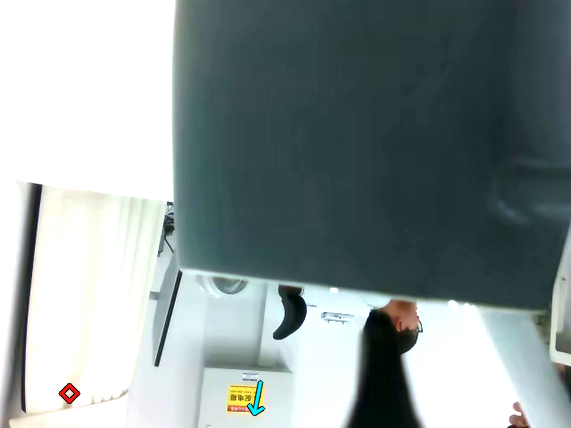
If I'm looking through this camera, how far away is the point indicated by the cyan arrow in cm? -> 358.0 cm
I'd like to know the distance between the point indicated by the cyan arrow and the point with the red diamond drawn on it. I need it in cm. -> 289.8 cm
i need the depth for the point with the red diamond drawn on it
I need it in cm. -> 86.6 cm
